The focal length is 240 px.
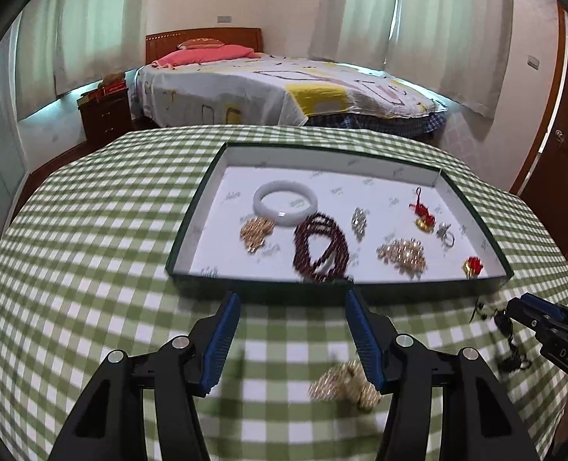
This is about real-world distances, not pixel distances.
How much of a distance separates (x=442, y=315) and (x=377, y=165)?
0.221 meters

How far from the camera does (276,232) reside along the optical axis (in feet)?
0.738

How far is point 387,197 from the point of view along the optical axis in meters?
0.284

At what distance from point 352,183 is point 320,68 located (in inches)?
45.00

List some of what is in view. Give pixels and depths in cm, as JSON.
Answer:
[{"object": "checked tablecloth", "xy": [97, 226], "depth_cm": 21.6}]

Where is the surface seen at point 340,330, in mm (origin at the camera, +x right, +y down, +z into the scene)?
(41, 73, 159)

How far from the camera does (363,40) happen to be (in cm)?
131.4

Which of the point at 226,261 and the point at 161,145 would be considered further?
the point at 161,145

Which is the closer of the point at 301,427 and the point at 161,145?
the point at 301,427

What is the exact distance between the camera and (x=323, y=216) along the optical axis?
0.231 meters

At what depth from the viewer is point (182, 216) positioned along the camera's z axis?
0.236 m

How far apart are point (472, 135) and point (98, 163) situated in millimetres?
1940

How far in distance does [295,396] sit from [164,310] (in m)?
0.115

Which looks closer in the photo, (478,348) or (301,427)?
(301,427)

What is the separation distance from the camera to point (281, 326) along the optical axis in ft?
0.523

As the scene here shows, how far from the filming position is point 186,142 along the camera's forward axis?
1.206ft

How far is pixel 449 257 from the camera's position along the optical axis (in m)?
0.216

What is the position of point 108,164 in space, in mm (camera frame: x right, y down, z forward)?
(-313, -118, 321)
